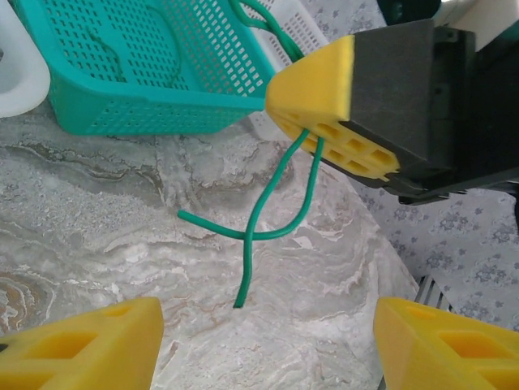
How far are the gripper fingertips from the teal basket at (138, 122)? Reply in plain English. The fingertips are 271 mm from the teal basket at (138, 122).
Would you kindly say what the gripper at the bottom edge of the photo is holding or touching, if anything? The gripper at the bottom edge doesn't appear to be holding or touching anything.
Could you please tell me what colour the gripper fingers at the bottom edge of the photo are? Yellow
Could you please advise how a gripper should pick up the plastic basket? Grip it gently by the rim.
